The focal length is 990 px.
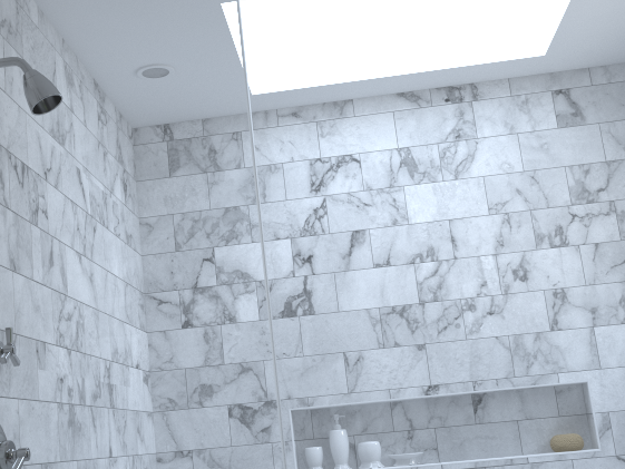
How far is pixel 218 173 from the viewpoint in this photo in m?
6.77

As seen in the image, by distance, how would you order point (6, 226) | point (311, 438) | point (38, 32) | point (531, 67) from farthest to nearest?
point (531, 67), point (38, 32), point (311, 438), point (6, 226)

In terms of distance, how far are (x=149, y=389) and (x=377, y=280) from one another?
1562 millimetres

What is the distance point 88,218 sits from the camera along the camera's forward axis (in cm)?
603

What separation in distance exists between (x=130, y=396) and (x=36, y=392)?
886mm

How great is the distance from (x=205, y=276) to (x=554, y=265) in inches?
85.1

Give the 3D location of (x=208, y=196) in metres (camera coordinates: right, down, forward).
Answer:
(-0.71, -0.26, 6.70)

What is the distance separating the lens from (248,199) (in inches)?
261

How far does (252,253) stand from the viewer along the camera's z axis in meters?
6.44

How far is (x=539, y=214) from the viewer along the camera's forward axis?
6.26 meters

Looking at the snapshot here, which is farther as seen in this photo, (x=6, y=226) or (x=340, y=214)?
(x=340, y=214)

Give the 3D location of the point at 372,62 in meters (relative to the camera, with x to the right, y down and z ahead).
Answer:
(0.41, -1.17, 6.77)

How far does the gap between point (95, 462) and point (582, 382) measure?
2.71m

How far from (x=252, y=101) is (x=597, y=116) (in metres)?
2.27

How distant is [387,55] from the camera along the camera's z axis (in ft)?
22.3

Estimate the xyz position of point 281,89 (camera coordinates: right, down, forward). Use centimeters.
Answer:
(-22, -100, 679)

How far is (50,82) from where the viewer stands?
561 cm

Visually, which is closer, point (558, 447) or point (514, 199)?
point (558, 447)

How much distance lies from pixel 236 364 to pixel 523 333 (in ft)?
5.59

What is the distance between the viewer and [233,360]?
609 cm

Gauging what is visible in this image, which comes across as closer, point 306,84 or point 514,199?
point 514,199

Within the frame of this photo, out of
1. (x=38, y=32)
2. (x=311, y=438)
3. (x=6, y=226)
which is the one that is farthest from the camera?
(x=38, y=32)

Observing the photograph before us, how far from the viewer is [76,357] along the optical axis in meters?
5.38
